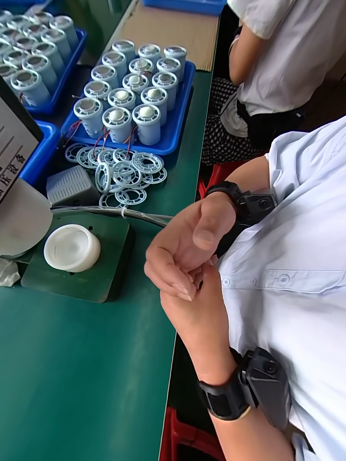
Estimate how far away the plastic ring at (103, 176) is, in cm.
32.0
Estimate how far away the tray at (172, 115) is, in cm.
38.4
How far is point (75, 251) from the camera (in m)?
0.22
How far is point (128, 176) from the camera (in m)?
0.31
